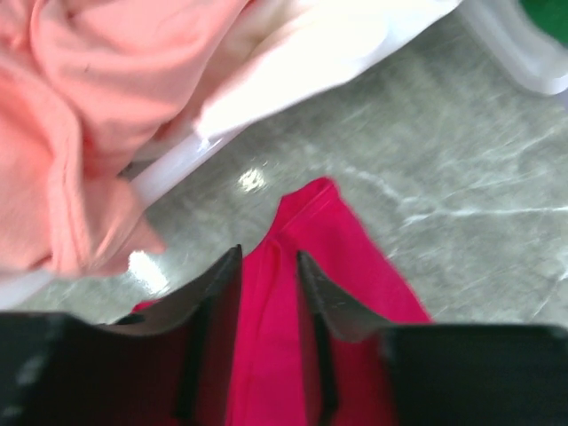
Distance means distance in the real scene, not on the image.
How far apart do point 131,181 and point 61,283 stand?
165 millimetres

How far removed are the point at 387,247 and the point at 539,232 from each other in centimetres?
13.0

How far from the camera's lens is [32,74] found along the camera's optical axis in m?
0.119

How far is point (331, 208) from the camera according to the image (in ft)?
0.846

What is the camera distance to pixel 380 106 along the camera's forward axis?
271 mm

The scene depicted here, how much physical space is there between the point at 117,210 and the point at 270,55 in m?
0.091

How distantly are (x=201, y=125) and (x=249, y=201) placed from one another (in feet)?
0.404

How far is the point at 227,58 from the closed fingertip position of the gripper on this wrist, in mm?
88

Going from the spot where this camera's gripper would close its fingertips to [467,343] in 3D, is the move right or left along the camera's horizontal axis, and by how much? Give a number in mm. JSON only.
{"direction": "right", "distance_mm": 23}

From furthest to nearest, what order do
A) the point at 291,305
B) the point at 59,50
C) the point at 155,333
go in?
the point at 291,305 > the point at 59,50 > the point at 155,333

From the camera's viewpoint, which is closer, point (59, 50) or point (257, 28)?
point (59, 50)

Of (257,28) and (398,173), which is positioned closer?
(257,28)

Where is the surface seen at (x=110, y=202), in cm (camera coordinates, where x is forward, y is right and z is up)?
(13.4, -6.7, 0.5)

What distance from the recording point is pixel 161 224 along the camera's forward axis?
10.35 inches

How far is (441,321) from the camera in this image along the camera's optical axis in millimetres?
283

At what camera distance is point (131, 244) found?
139 millimetres

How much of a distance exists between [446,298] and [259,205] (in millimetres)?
170

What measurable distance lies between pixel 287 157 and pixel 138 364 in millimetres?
229

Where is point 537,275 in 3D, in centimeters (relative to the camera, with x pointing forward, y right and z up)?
(28.6, 21.2, -5.0)

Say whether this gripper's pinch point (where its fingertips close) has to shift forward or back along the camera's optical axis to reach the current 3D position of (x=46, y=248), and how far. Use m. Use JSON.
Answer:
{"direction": "back", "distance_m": 0.028}

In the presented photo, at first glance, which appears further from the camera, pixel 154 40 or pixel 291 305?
pixel 291 305

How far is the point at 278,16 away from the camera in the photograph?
156 millimetres

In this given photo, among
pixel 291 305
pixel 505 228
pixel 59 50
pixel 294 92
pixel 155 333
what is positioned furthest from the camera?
pixel 505 228

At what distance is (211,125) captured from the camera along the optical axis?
0.147 meters

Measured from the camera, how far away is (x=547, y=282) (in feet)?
0.942

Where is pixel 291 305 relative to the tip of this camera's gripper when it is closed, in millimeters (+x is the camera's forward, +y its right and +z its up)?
(113, 13, -51)

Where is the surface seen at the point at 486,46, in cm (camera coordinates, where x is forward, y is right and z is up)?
(27.1, 16.1, 13.3)
